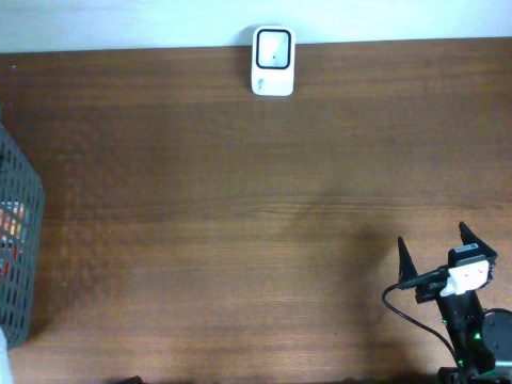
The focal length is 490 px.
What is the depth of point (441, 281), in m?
0.697
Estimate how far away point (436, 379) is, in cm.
70.6
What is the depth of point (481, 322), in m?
0.606
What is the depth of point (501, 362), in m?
0.581
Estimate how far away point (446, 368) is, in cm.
70.7
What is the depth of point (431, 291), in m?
0.694
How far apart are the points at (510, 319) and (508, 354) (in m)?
0.044
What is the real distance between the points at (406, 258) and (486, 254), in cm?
11.3
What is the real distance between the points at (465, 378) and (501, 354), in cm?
10.3
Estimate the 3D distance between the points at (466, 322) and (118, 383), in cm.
50.0
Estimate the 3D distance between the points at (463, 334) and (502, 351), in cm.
8.6
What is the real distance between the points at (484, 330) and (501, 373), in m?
0.075
